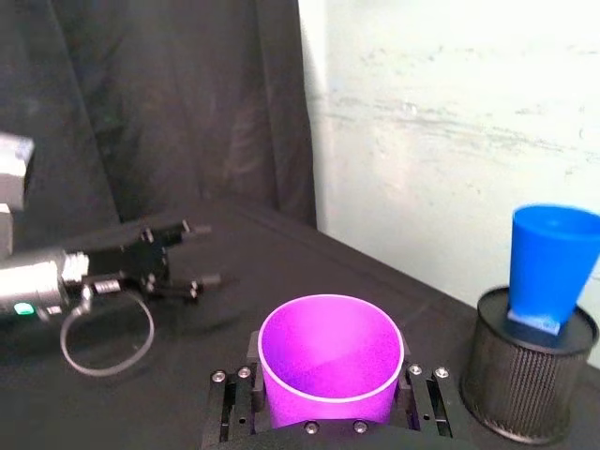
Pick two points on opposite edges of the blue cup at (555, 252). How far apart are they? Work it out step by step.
True span ~ 10.0 cm
Edges: (551, 329), (558, 205)
Span in pixels = sqrt((558 - 551)**2 + (329 - 205)**2) = 124 px
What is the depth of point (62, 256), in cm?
36.6
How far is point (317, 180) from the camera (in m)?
1.102
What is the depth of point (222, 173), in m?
0.898
